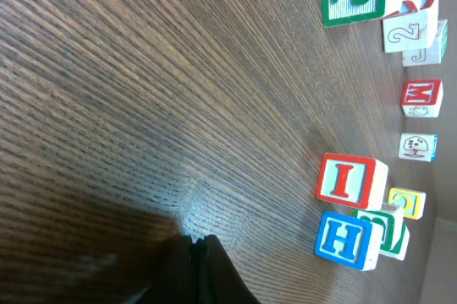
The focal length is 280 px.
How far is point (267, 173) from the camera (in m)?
0.13
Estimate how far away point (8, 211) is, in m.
0.06
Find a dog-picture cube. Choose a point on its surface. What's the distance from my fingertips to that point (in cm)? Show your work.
Where the fingertips would meet: pixel (196, 249), depth: about 9.5 cm
Dog-picture cube: pixel (417, 143), depth: about 29.3 cm
Ahead = object depth - fingertip depth = 29.3 - 9.5 = 19.8 cm
Right of the fingertips: about 23.7 cm
Down from the fingertips: about -4.3 cm
Distance = sqrt(ahead^2 + right^2 + down^2) = sqrt(19.8^2 + 23.7^2 + (-4.3)^2) = 31.2 cm
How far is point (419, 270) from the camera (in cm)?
60.9
